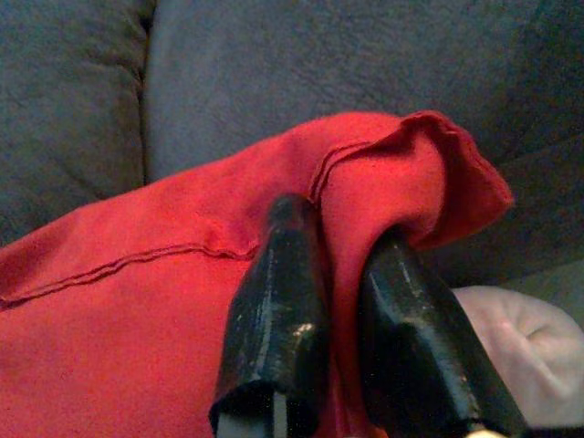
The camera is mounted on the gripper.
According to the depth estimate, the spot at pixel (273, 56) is 19 cm from the camera.
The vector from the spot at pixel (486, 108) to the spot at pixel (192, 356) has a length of 14 cm.
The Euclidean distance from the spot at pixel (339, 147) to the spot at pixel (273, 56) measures 13 cm.
